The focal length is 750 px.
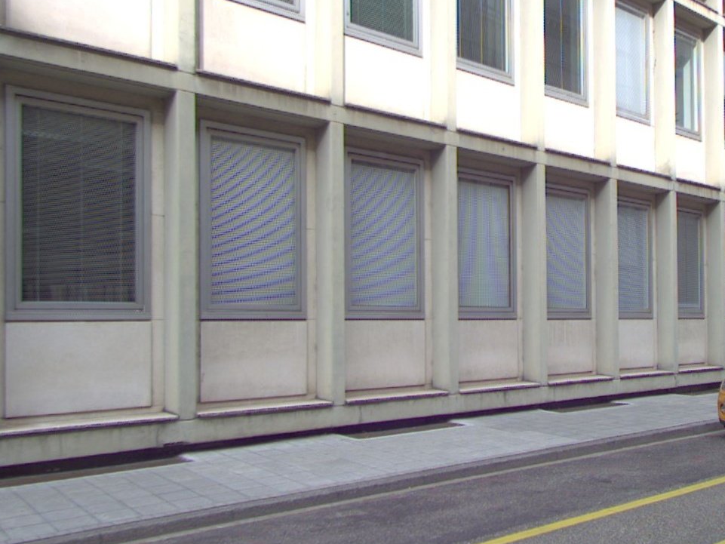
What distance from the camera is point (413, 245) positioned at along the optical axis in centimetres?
1084

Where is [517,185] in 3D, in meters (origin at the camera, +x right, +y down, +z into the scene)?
(2.53, -1.36, 12.07)

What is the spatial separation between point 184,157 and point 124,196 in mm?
752

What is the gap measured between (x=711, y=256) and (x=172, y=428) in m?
12.0

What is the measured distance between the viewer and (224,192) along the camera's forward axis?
921 cm

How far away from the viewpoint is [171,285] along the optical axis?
28.3 ft

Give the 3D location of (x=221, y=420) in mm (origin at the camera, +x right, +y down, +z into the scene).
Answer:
(-1563, 1615, 8636)

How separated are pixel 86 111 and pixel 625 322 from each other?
9688mm

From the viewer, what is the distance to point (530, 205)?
1200cm

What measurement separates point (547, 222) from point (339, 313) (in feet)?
14.3

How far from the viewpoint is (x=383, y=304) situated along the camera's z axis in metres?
10.4

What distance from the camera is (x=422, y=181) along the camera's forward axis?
10.9m

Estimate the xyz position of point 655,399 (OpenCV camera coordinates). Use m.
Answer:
(5.18, 2.17, 12.65)

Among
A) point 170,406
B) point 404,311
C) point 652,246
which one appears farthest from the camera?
point 652,246

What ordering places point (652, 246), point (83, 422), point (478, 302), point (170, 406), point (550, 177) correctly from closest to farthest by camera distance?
point (83, 422) → point (170, 406) → point (478, 302) → point (550, 177) → point (652, 246)

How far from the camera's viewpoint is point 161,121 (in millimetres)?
8840

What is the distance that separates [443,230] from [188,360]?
415 cm

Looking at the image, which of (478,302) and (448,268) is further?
(478,302)

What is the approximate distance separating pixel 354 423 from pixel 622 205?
7.11 metres

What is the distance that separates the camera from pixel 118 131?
970 cm

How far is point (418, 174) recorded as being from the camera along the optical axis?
10888mm

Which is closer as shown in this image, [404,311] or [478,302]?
[404,311]

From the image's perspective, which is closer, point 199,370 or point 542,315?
point 199,370
